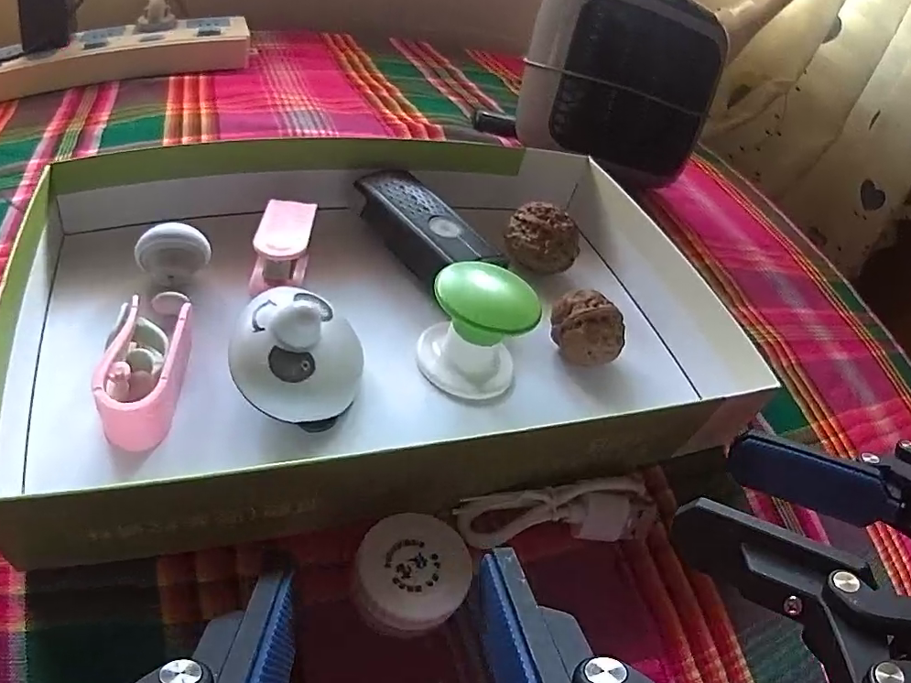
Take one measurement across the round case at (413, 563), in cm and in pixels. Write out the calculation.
True size ~ 2.8 cm
Opposite edges: (413, 513), (413, 635)
Size in the image = 635 - 513 = 122 px
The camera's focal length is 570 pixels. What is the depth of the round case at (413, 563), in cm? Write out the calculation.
Depth = focal length * true size / size in the image = 570 * 2.8 / 122 = 13.1 cm
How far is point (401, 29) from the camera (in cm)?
46.5
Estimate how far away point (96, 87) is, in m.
0.30
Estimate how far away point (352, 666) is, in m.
0.12
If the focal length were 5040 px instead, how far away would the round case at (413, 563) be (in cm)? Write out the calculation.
Depth = focal length * true size / size in the image = 5040 * 2.8 / 122 = 115.7 cm
